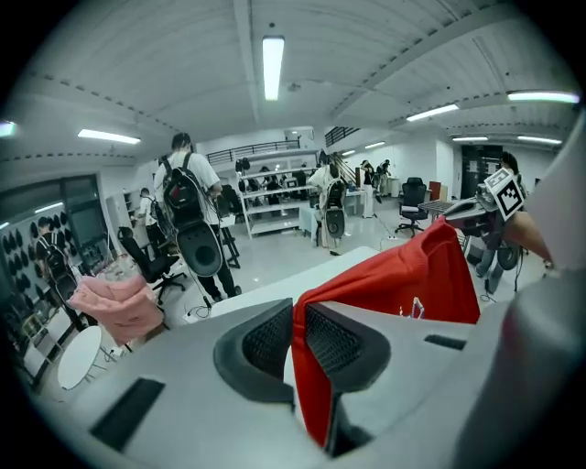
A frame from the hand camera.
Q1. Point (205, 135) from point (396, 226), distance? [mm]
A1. 5267 mm.

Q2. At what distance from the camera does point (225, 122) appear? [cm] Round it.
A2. 251 cm.

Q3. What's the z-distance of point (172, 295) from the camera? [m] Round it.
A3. 1.47 m.

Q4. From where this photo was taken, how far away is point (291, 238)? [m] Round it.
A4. 2.94 m.

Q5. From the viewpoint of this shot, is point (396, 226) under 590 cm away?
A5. Yes.

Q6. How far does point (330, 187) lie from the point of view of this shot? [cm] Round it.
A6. 194 cm.

